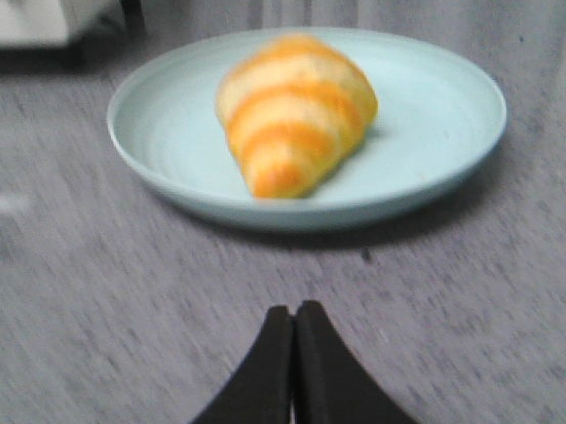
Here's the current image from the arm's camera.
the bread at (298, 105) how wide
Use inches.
I'd say 3.1 inches.
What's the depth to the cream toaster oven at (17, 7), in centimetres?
Depth: 32.6 centimetres.
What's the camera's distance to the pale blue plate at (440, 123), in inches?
Close to 11.4 inches.
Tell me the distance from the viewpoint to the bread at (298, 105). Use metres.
Around 0.237 metres.
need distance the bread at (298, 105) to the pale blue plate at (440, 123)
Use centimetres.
Estimated: 9.6 centimetres.
